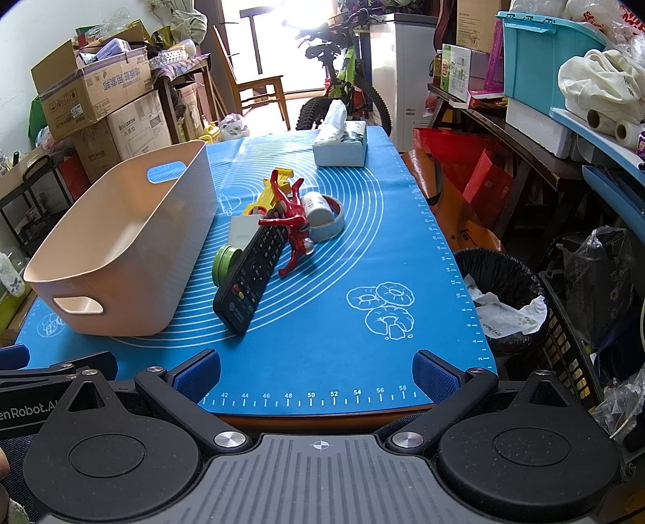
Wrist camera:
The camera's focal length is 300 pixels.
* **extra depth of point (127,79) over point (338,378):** 22.8 inches
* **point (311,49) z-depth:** 32.4 inches
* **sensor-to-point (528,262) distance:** 29.5 inches
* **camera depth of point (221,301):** 10.7 inches
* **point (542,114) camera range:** 20.6 inches
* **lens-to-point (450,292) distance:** 12.2 inches
